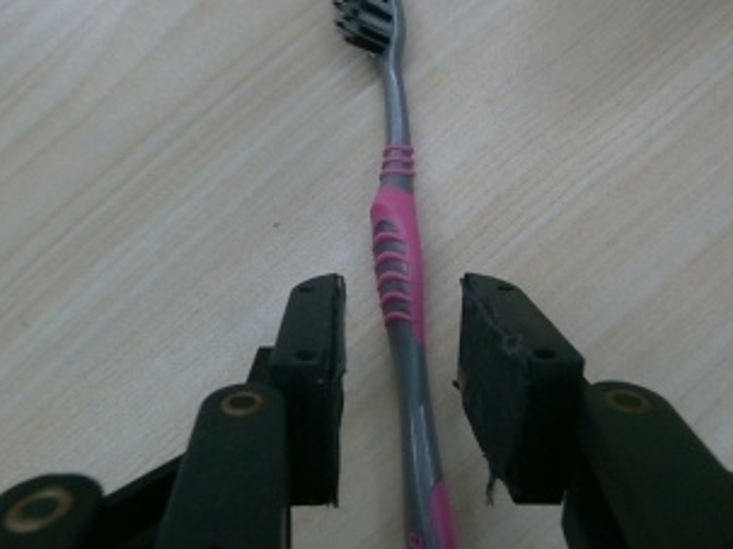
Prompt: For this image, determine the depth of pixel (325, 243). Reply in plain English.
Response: Pixel (325, 243) appears at a camera distance of 142 mm.

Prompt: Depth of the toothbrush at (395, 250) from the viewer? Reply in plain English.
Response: By my estimate, the toothbrush at (395, 250) is 136 mm from the camera.

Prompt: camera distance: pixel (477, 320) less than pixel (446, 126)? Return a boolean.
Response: true

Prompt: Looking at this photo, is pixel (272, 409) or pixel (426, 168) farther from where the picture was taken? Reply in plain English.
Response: Looking at pixel (272, 409) and pixel (426, 168), the one further back is pixel (426, 168).

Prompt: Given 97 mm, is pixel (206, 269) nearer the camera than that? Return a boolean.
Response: false

